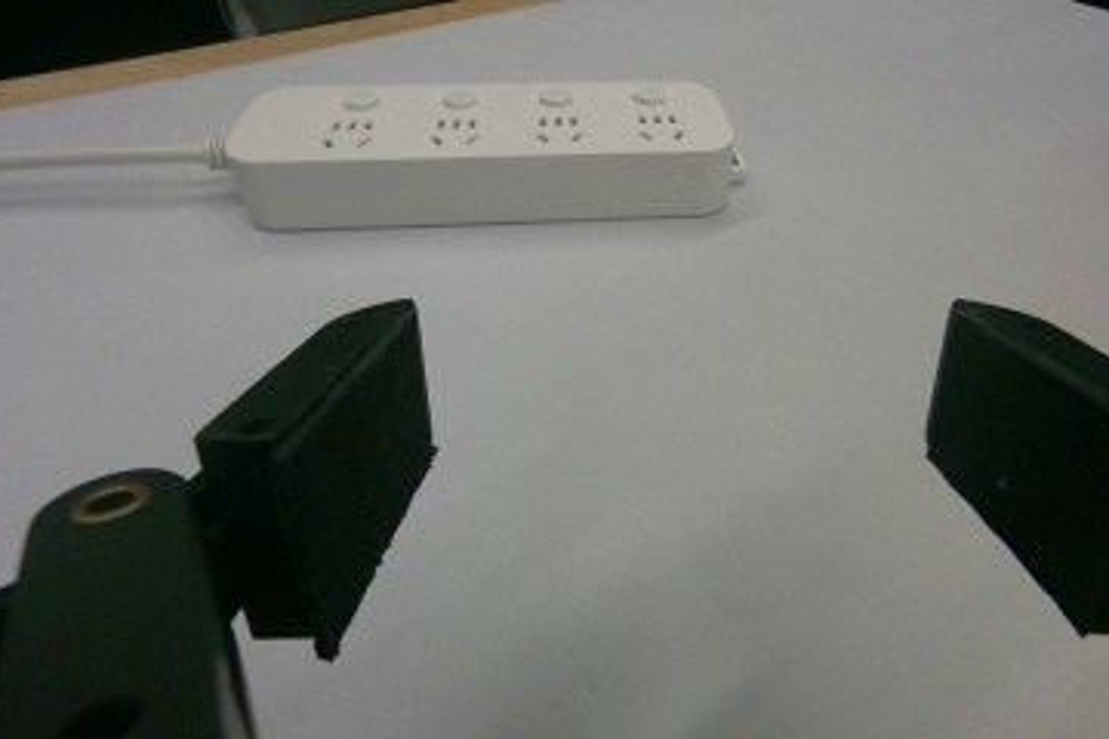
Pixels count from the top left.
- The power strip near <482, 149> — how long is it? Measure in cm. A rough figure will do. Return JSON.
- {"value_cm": 20}
